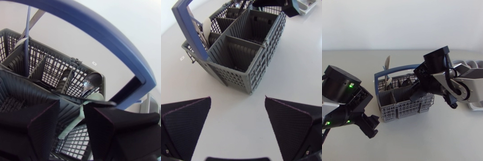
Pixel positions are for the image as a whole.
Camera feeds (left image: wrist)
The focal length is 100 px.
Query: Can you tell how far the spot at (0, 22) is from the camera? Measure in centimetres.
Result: 29.7
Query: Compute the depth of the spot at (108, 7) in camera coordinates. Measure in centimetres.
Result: 44.6
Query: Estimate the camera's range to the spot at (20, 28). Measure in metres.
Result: 0.328
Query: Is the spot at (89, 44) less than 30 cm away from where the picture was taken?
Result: No.
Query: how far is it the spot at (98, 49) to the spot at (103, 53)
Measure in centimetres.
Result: 2.8
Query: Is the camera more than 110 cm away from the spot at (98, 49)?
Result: No.
